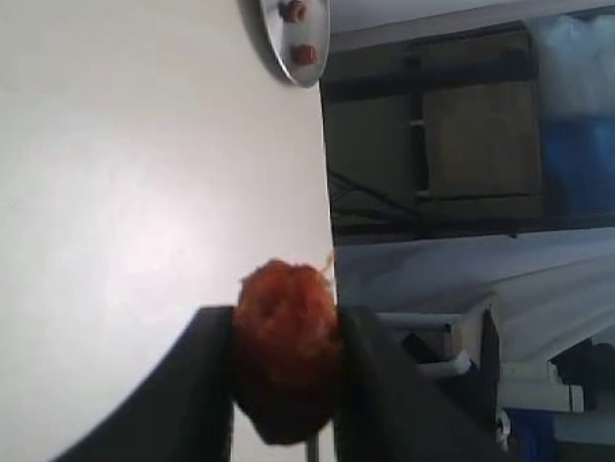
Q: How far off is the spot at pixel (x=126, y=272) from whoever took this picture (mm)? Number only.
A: 461
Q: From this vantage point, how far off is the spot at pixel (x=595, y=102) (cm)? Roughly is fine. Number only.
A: 344
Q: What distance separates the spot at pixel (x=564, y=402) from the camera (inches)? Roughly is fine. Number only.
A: 74
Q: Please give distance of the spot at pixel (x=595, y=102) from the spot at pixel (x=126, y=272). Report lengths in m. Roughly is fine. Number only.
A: 3.45
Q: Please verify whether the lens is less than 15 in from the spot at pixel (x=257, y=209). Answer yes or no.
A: no
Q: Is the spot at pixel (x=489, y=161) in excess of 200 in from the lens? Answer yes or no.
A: no
